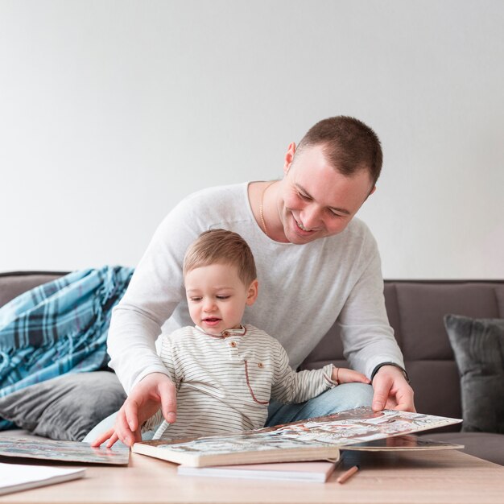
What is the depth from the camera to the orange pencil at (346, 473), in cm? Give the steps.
Opposite edges: (337, 483), (357, 466)
Actual size across the line of sight ~ 3.3 cm
Apparent size = sqrt((357 - 337)**2 + (483 - 466)**2) = 26 px
Focal length ~ 670 px
Distance = focal length * actual size / apparent size = 670 * 3.3 / 26 = 85.0 cm
